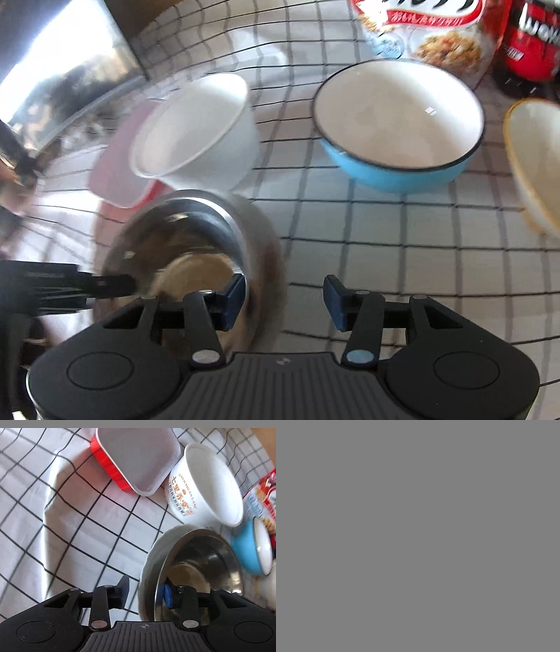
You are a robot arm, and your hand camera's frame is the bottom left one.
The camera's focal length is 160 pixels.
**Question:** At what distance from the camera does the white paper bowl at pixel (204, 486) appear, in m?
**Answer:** 0.259 m

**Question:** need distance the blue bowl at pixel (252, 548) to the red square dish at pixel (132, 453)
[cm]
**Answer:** 27.2 cm

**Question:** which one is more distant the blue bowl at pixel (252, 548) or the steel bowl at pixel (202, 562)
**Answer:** The blue bowl

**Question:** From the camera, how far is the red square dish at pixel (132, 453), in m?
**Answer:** 0.176 m

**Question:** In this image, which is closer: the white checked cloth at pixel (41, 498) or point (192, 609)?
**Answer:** Point (192, 609)

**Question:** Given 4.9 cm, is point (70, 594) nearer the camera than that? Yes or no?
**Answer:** No

